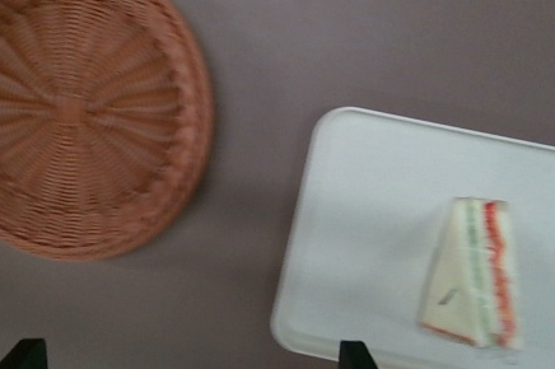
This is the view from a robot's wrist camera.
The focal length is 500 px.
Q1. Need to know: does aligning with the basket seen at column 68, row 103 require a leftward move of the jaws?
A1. yes

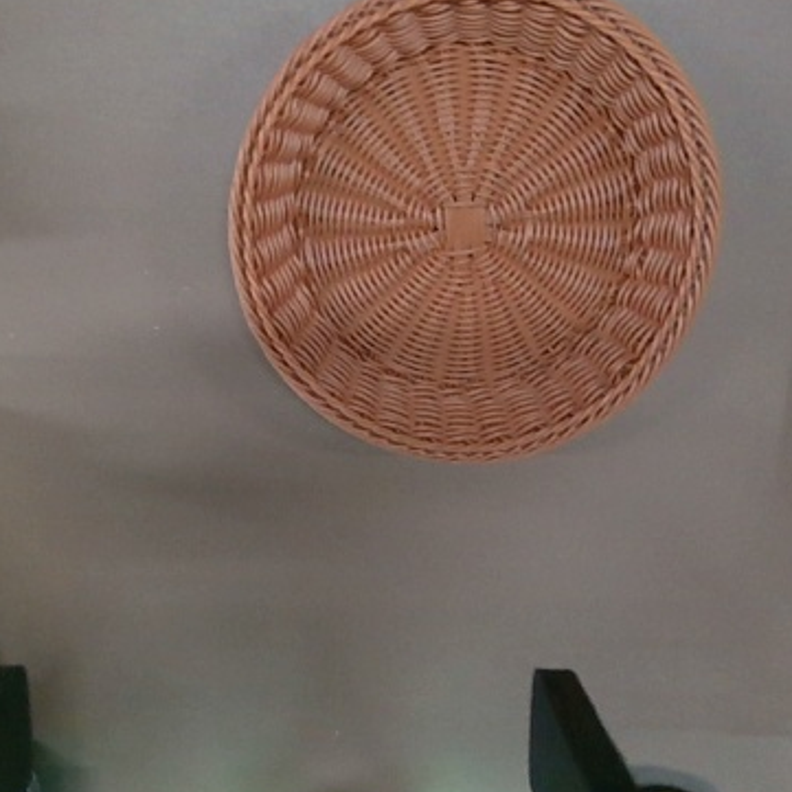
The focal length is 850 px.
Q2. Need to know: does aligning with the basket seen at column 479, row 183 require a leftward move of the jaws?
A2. no

